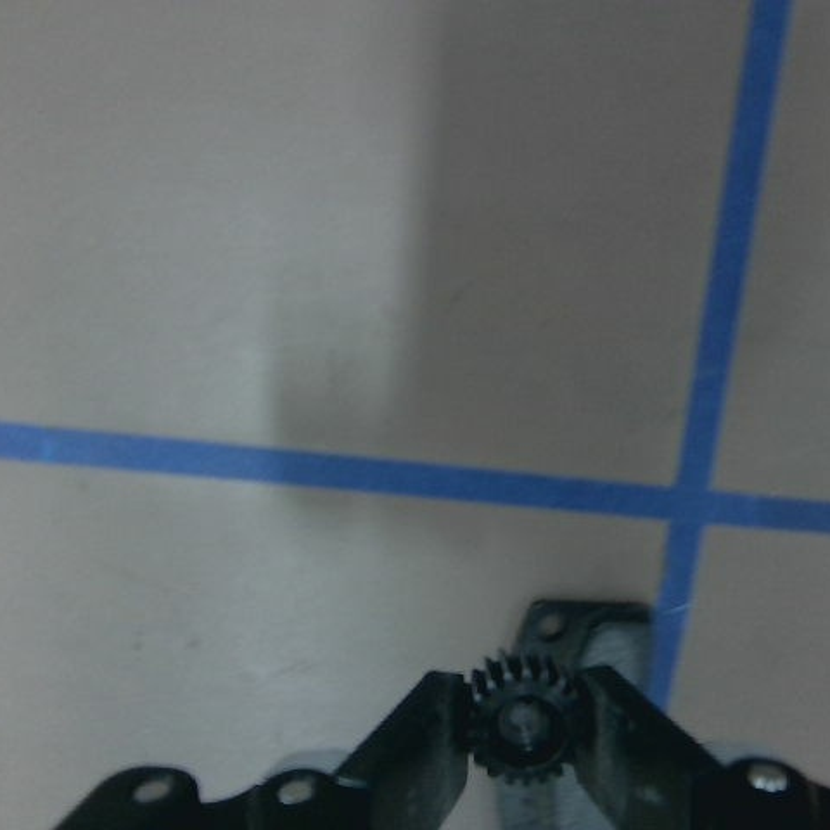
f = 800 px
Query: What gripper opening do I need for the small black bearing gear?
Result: The width across the small black bearing gear works out to 0.8 inches.
